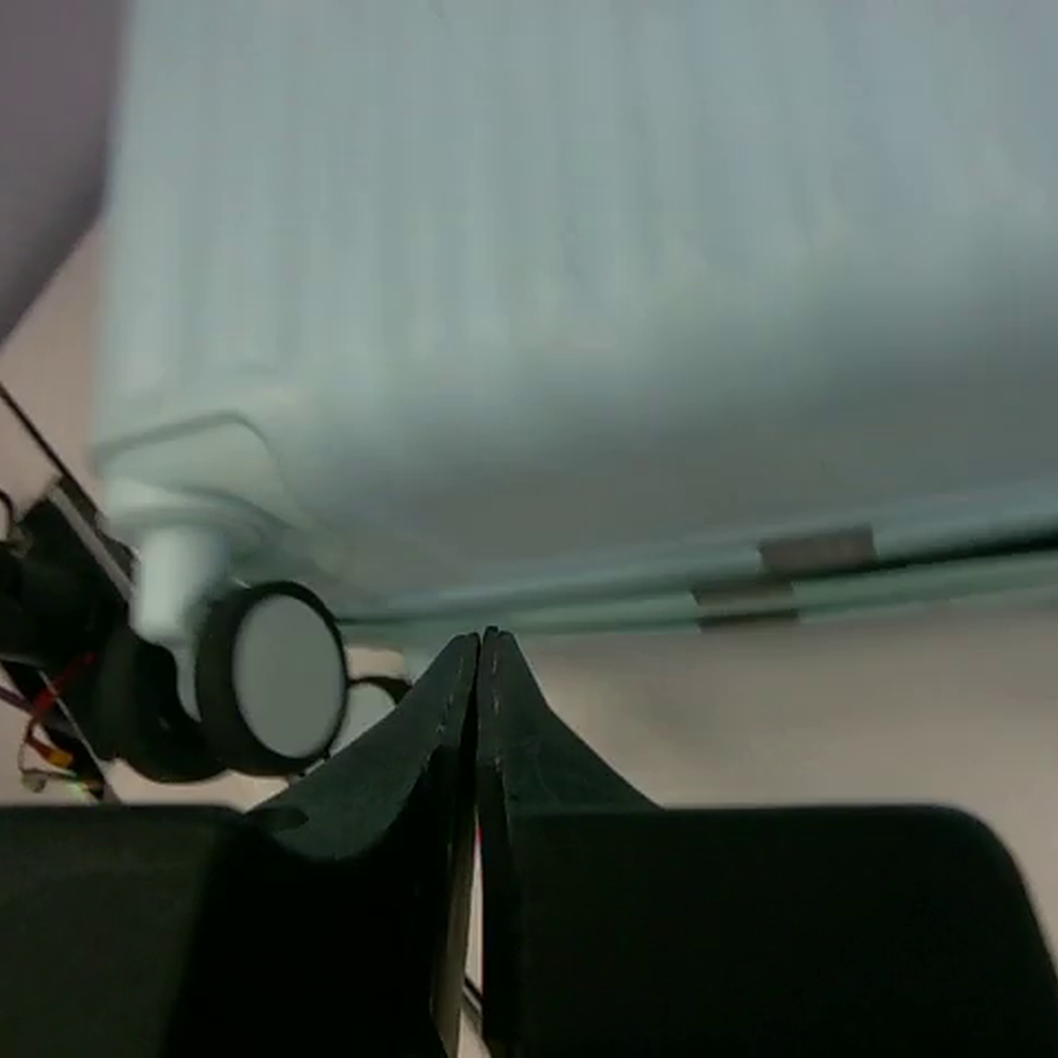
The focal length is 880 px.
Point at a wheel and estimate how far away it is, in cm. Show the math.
Pixel: (272, 662)
Endpoints: (272, 585), (272, 774)
Apparent span = 774 - 585 = 189 px
True span ≈ 5.0 cm
Depth = focal length × true span / apparent span = 880 × 5.0 / 189 = 23.3 cm
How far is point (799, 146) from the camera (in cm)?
17.8
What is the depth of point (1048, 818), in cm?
32.9
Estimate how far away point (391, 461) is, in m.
0.207
